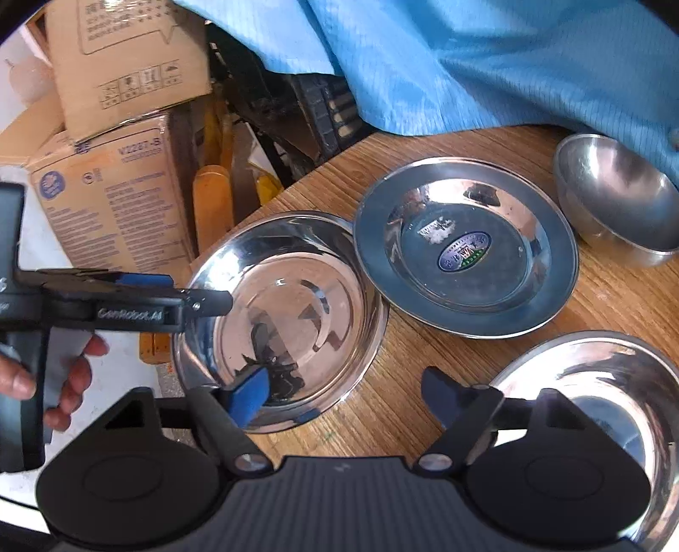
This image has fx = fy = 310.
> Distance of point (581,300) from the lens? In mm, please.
The depth is 171 mm.
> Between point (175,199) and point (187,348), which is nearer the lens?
point (187,348)
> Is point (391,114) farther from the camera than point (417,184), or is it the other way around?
Point (391,114).
